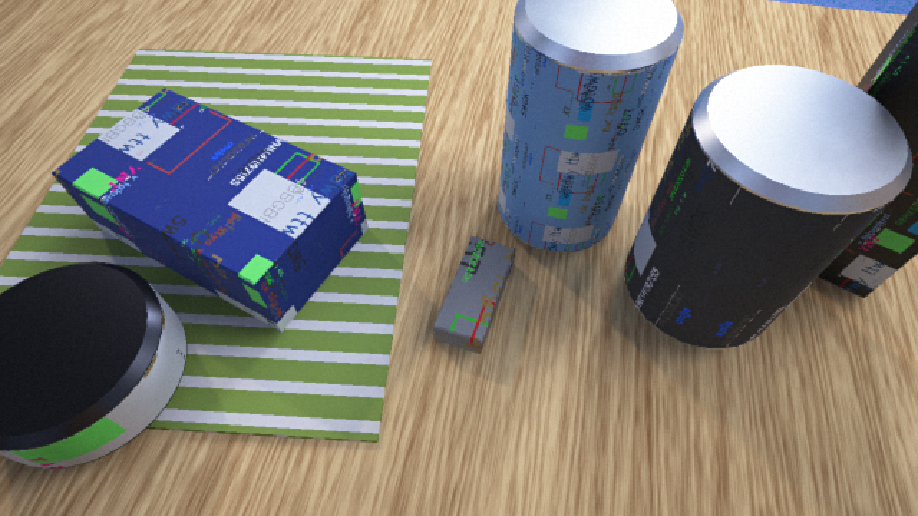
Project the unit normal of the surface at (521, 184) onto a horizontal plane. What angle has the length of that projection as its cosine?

0°

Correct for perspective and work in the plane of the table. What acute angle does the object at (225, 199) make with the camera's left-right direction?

30°

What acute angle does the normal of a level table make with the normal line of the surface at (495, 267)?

0°

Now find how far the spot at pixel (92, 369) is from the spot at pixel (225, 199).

8.8 cm

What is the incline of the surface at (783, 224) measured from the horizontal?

90°

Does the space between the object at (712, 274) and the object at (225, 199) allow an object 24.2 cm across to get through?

Nope

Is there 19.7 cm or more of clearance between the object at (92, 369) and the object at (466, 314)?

Nope

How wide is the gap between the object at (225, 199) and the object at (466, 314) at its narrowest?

5.7 cm

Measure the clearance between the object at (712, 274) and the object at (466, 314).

5.7 cm

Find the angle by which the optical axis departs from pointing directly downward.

34°

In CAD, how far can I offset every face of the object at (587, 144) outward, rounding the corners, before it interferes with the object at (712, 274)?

1.5 cm

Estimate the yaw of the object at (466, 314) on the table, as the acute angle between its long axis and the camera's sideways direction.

71°

